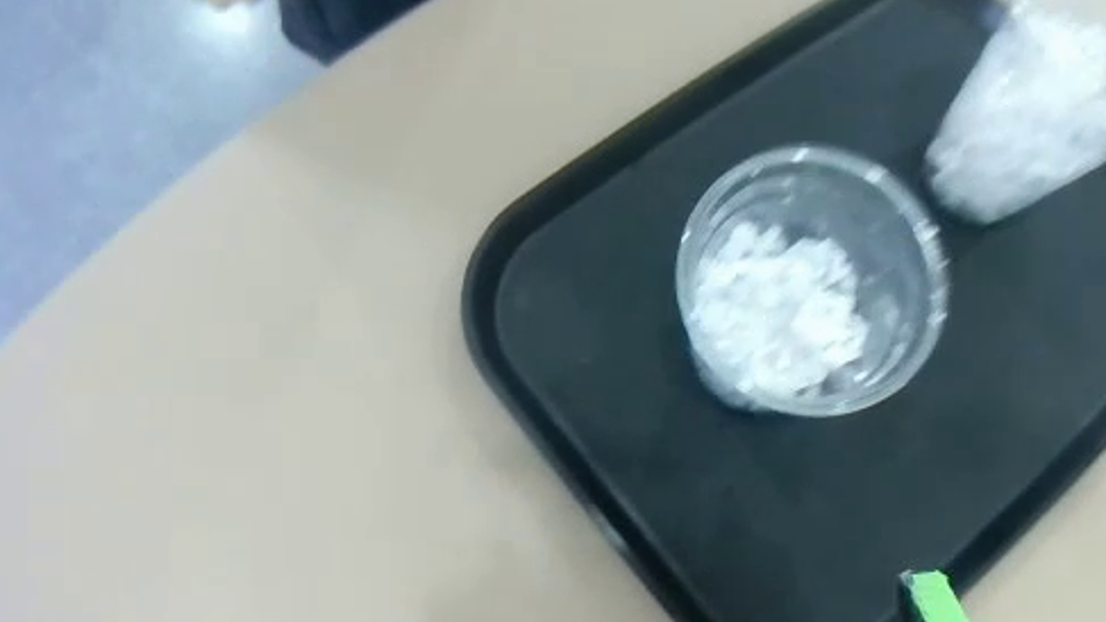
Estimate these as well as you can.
I need to know which of the cup at x=809, y=266 and the black tray at x=768, y=527 is farther from the camera. Use a full sentence.
Answer:
Looking at the cup at x=809, y=266 and the black tray at x=768, y=527, the one further back is the black tray.
How wide should I open the fingers to get around the cup at x=809, y=266? Round it. Use a full sentence.
Answer:
Side to side, the width of the cup at x=809, y=266 is about 0.09 metres.
